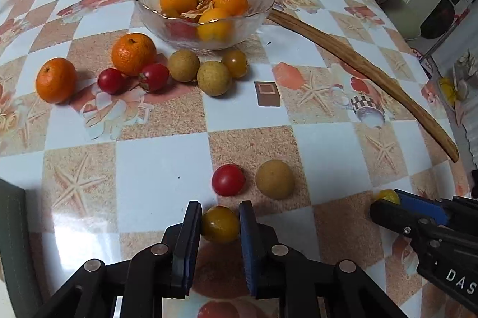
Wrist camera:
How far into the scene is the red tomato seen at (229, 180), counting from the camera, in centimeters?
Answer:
approximately 13.0 centimeters
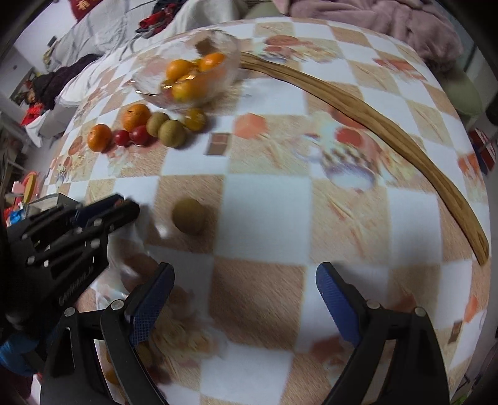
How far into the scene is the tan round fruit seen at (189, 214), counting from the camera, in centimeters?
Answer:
approximately 13.1 centimeters
